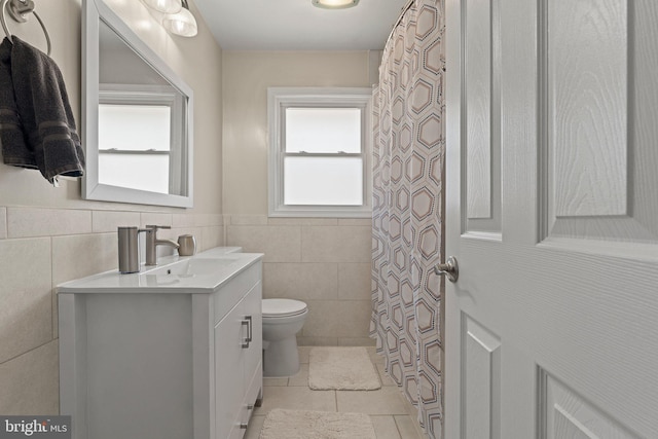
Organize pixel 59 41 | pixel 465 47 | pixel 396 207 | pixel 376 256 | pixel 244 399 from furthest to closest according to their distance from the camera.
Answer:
pixel 376 256, pixel 396 207, pixel 244 399, pixel 59 41, pixel 465 47

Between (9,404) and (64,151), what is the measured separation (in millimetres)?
681

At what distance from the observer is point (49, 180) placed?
107 centimetres

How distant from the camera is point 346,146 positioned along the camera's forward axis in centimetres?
338

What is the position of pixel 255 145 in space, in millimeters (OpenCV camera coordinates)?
(-605, -610, 3297)

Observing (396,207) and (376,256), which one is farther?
(376,256)

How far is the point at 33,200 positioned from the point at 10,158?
17cm

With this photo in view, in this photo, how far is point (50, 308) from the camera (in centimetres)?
120

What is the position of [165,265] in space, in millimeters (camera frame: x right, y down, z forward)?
(-754, 213, 1840)

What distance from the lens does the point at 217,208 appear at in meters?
3.14

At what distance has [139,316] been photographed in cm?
127

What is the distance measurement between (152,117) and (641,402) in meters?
2.03

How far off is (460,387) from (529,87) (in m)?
0.72

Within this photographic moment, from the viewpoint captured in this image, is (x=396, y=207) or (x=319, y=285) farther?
(x=319, y=285)

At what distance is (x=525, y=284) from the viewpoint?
27.1 inches

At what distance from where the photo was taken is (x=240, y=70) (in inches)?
129

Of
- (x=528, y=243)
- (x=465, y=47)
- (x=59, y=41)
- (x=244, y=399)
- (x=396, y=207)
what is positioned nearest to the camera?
(x=528, y=243)

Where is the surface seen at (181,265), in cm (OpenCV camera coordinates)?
(-72, 23, 195)

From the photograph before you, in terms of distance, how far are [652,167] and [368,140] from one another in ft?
9.76

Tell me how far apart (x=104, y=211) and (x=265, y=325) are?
4.36 ft

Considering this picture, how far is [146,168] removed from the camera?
1.87 meters

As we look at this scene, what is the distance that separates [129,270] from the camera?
1537 millimetres

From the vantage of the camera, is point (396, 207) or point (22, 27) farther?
point (396, 207)
